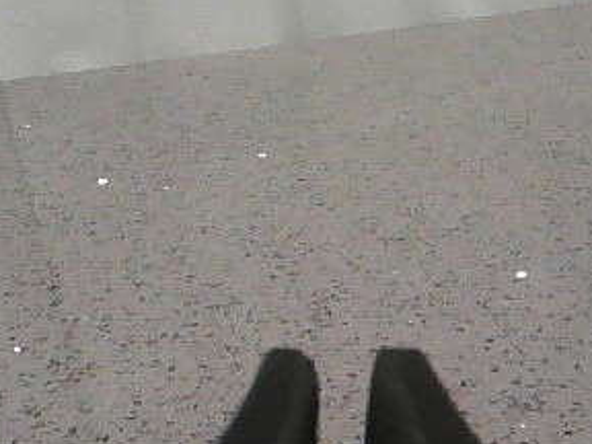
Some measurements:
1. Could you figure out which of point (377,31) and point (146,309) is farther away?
point (377,31)
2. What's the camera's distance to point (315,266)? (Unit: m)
roughly 0.357 m
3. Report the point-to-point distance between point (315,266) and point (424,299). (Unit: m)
roughly 0.047 m
